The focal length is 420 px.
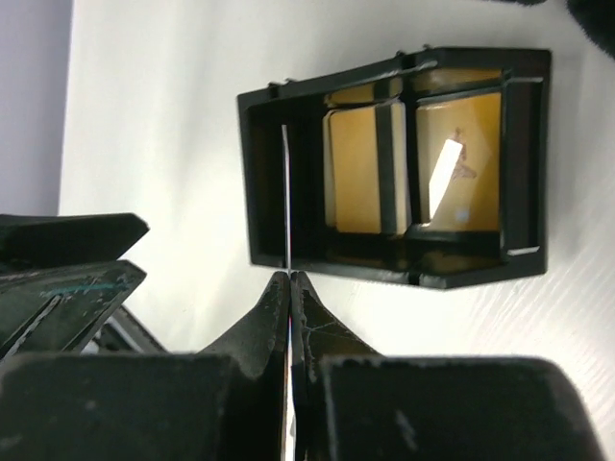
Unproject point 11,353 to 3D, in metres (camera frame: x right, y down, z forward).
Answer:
(-0.134, 0.056, 0.181)

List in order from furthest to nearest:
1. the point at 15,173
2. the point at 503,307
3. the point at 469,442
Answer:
the point at 15,173 > the point at 503,307 > the point at 469,442

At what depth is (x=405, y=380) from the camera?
0.033 metres

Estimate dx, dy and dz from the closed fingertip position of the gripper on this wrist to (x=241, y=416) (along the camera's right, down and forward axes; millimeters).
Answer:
(-1, 3, -105)

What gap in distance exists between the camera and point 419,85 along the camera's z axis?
0.260m

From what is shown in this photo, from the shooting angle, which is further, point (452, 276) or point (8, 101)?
point (8, 101)

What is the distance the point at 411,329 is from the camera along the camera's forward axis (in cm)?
31.9

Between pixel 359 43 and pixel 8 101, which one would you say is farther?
pixel 8 101

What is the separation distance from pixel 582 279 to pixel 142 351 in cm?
49.9

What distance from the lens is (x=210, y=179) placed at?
16.77 inches

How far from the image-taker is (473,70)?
21.2 cm

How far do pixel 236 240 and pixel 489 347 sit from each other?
24.5 centimetres

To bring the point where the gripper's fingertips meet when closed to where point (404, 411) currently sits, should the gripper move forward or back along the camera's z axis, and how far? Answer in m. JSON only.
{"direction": "back", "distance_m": 0.118}

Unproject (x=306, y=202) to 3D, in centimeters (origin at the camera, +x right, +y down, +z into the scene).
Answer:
(-0.1, -2.2, 32.3)

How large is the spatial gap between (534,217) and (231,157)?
272mm

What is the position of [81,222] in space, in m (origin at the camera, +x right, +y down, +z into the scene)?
(-0.125, -0.005, 0.224)

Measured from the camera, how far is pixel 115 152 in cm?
52.5

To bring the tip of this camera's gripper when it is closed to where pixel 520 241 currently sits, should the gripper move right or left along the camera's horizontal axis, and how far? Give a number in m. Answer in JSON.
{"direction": "right", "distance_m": 0.122}

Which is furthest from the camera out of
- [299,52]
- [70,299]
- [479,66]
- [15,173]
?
[15,173]

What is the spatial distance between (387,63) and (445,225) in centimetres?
12.1

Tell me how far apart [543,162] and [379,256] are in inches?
4.13

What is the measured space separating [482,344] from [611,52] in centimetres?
18.8

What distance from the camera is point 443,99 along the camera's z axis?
0.274 meters

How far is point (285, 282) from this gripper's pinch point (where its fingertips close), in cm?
2.2

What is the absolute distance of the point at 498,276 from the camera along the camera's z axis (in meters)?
0.230

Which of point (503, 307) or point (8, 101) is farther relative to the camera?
point (8, 101)

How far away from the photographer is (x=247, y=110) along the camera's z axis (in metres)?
0.279
